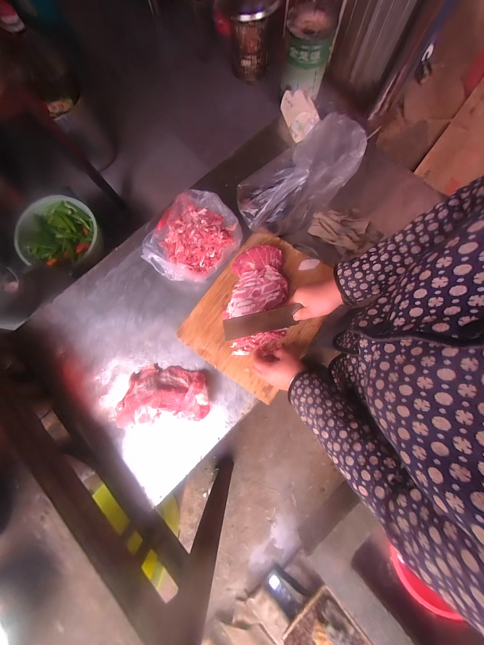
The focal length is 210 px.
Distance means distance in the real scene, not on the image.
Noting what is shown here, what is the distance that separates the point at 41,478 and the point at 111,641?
29.8cm

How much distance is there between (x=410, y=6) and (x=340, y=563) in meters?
2.549

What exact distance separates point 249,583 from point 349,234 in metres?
1.549

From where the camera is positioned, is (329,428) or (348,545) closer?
(329,428)

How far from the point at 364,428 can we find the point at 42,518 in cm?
59.5

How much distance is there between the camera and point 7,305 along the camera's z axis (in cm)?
66.2

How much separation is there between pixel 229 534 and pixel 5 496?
1.049 metres

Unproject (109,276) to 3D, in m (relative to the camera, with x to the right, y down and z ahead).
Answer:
(-0.382, -0.133, 0.619)

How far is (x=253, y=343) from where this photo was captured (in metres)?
0.545

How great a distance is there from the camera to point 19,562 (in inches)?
14.58

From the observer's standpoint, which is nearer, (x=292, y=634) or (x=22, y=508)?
(x=22, y=508)

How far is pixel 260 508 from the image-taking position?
1.068m

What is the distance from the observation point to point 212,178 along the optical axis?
66.3 centimetres

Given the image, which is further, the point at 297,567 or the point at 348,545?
the point at 297,567

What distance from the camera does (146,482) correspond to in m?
0.517

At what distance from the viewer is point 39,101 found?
97.6 cm

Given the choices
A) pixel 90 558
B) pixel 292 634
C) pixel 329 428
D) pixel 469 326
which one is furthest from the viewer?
pixel 292 634

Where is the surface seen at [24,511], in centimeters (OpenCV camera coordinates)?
(-40.3, 35.1, 39.8)

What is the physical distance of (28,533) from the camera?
0.388 metres

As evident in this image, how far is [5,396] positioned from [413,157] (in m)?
2.224

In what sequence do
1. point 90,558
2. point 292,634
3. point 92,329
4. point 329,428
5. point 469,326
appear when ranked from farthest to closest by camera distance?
point 292,634
point 92,329
point 90,558
point 329,428
point 469,326

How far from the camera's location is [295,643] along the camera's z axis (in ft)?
2.910

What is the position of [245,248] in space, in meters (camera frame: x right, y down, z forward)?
(0.009, -0.206, 0.599)
